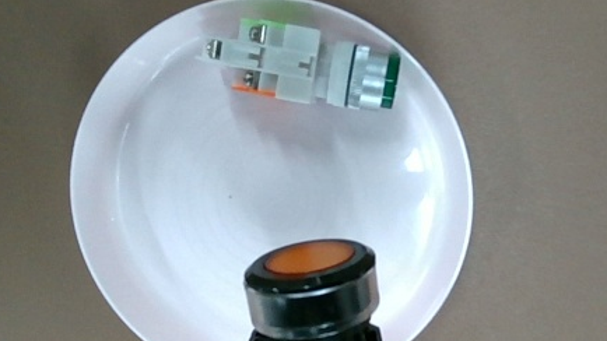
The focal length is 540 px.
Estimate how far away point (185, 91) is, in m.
0.252
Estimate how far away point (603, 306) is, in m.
0.273
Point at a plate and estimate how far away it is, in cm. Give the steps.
Pixel: (199, 176)
Endpoints: (74, 220), (465, 146)
Span in pixels = sqrt((465 - 74)^2 + (220 - 146)^2) = 398 px
True span ≈ 18.3 cm
Depth = focal length * true span / span in pixels = 540 * 18.3 / 398 = 24.8 cm
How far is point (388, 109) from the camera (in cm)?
25.1
